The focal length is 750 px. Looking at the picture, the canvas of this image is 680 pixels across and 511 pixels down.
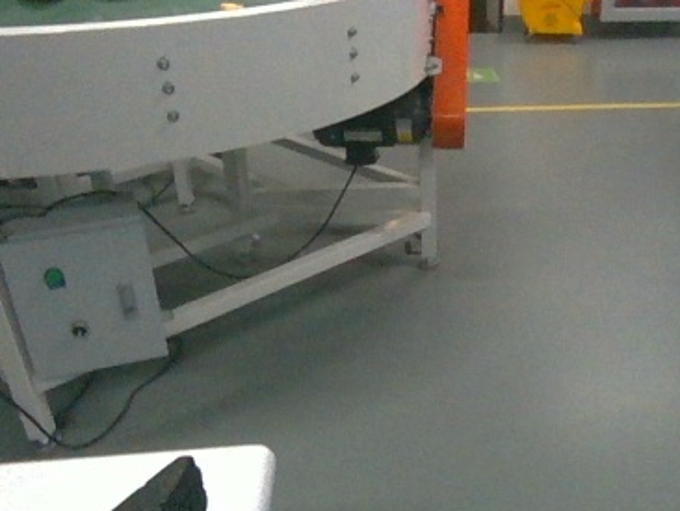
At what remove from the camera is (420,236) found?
2385 millimetres

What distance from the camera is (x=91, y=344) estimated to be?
1.586 meters

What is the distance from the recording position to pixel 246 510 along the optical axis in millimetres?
423

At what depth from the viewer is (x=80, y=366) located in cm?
159.8

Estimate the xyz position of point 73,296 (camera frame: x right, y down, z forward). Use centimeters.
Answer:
(-50.6, 8.2, 153.4)

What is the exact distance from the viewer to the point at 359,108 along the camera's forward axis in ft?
5.306

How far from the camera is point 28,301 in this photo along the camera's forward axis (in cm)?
151.1

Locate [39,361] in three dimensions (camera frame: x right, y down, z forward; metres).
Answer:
(-0.583, 0.212, 1.568)

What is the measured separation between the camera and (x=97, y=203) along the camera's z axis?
5.174 ft

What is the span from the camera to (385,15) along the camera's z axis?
161.6 centimetres

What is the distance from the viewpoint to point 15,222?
1518 millimetres

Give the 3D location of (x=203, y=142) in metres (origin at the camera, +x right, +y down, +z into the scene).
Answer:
(-0.241, -0.203, 1.420)
